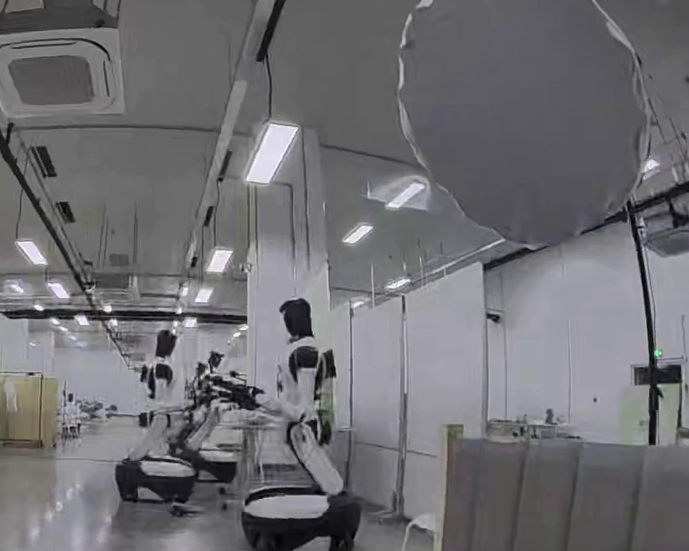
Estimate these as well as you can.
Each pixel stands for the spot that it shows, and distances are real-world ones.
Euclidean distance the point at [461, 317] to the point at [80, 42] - 10.2 ft
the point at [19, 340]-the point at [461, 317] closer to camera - the point at [461, 317]
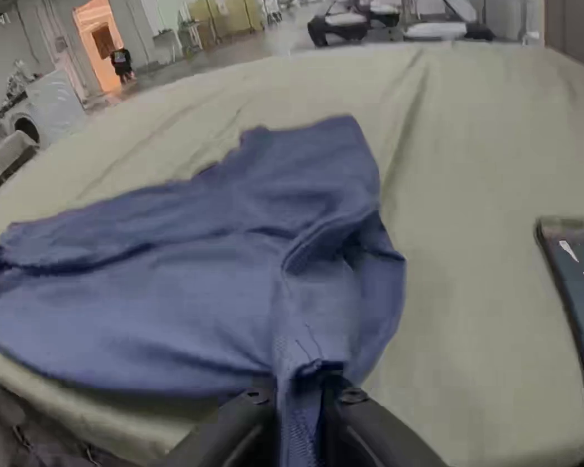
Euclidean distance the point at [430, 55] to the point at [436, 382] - 2.7 ft
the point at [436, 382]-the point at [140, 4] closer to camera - the point at [436, 382]
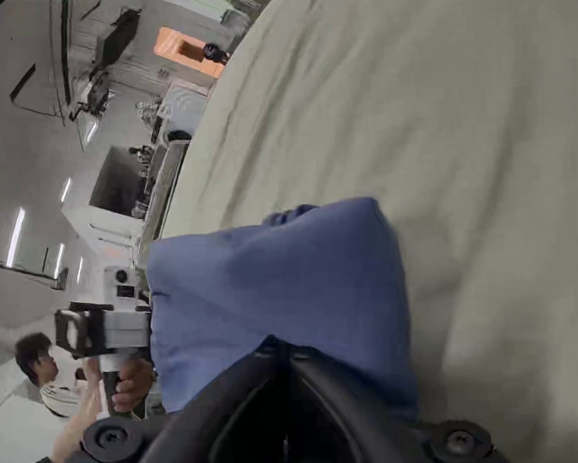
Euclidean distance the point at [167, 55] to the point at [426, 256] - 28.5 ft
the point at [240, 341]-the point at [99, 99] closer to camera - the point at [240, 341]
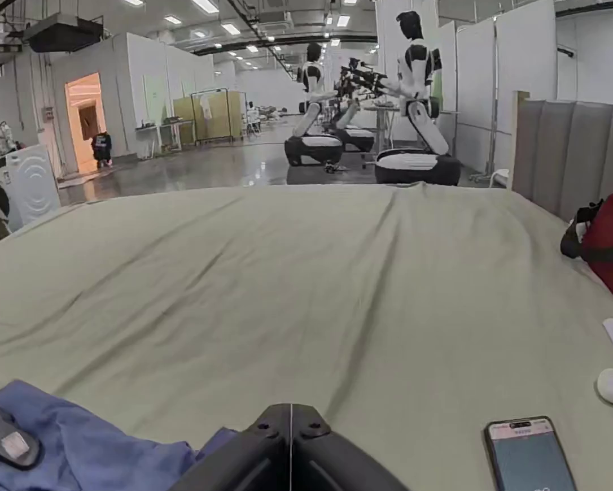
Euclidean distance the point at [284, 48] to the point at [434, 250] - 26.7 ft
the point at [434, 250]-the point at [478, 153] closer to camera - the point at [434, 250]
